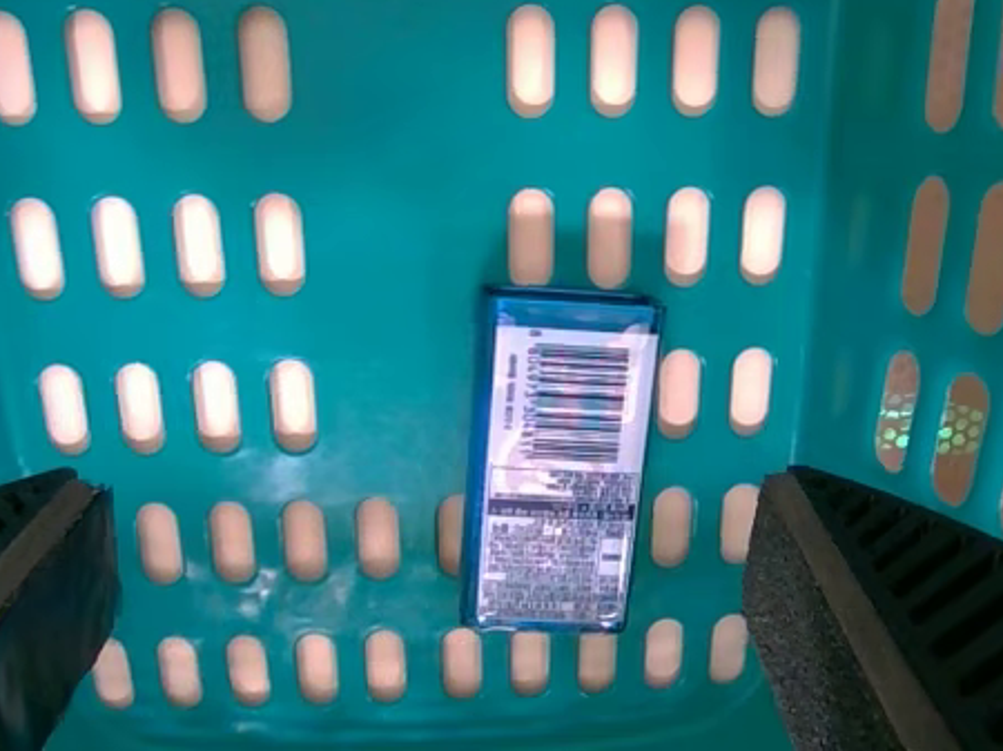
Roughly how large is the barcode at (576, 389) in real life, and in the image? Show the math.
Real size ≈ 2.6 cm
Opposite edges: (572, 459), (580, 345)
Apparent size = sqrt((580 - 572)^2 + (459 - 345)^2) = 114 px
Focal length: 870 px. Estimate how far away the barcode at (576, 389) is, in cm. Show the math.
Distance from the camera = focal length * real size / apparent size = 870 * 2.6 / 114 = 19.8 cm
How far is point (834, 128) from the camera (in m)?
0.189
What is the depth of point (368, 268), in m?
0.195
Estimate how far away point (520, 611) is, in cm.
21.0
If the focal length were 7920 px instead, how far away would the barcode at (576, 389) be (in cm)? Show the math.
Distance from the camera = focal length * real size / apparent size = 7920 * 2.6 / 114 = 180.6 cm
